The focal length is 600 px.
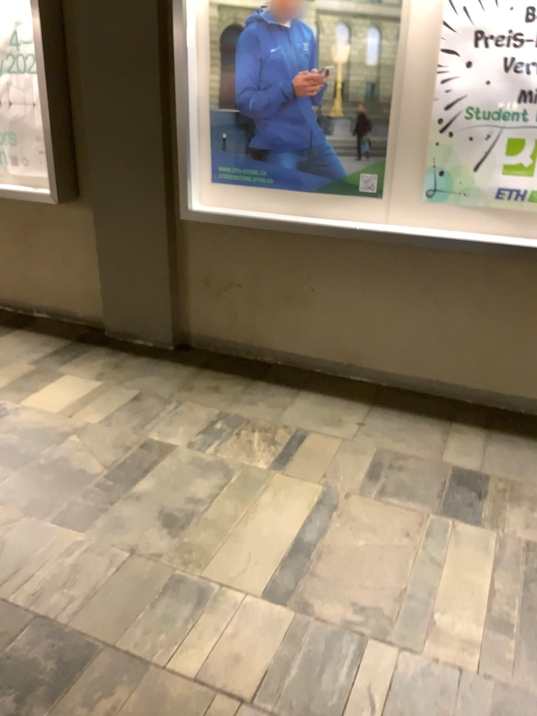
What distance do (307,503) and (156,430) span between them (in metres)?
0.77

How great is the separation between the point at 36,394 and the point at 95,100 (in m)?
1.45

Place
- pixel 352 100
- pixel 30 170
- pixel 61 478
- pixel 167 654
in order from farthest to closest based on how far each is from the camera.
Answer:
pixel 30 170 → pixel 352 100 → pixel 61 478 → pixel 167 654

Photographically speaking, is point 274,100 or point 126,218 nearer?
point 274,100

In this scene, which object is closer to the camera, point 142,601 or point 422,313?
point 142,601

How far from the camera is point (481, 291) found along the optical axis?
2621 mm

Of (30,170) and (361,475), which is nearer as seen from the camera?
(361,475)

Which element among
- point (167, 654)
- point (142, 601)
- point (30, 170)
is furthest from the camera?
point (30, 170)

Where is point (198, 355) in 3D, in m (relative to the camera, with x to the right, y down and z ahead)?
(-0.37, 0.03, 3.26)

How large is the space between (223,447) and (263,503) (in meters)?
0.39

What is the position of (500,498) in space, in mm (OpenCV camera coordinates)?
(827, 523, 2129)

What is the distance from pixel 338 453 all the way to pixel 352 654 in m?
0.93

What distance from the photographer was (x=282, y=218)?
2.69m

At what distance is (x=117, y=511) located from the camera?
2.03 meters

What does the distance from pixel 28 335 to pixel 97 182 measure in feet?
3.25

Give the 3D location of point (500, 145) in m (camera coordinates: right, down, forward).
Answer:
(0.91, -0.80, 2.33)

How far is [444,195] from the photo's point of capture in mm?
2496

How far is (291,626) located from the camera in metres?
1.61

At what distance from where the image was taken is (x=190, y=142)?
9.38 ft

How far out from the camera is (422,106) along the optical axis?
241cm

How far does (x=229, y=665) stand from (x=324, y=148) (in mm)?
2042

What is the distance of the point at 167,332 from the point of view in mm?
3285

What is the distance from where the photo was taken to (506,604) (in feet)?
5.56
